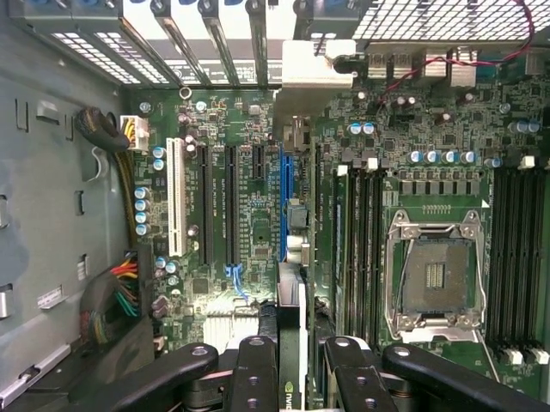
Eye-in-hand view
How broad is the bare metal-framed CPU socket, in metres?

0.075 m

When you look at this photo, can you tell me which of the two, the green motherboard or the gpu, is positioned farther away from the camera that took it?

the green motherboard

